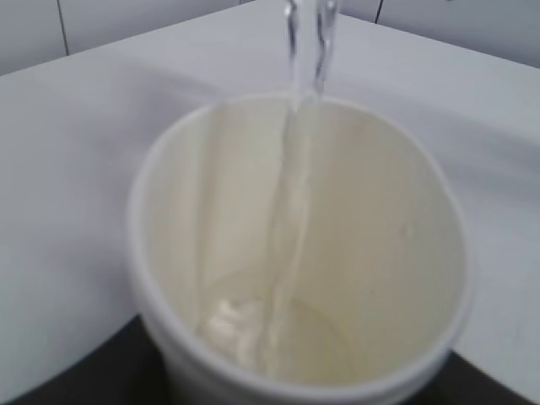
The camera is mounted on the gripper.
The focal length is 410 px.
**Determine whether the spot at pixel 59,364 is located at a distance greater than 20 centimetres from the camera.**
no

**What's the z-distance of the spot at pixel 41,296 from the camera?**
approx. 18.1 centimetres

**If I'm looking through this camera, how far away is the spot at pixel 16,78?**
approx. 34.3 centimetres

